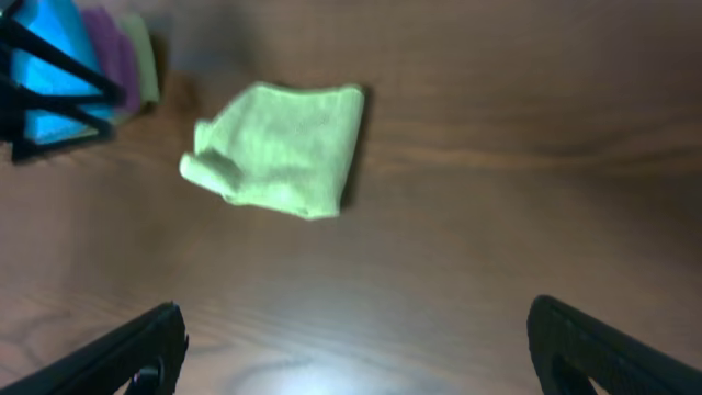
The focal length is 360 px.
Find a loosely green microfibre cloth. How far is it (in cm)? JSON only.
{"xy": [269, 159], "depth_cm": 34.3}
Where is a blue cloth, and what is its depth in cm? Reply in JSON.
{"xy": [64, 22], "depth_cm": 37.4}
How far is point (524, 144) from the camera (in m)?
0.306
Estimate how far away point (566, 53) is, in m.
0.315
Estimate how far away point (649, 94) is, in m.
0.286
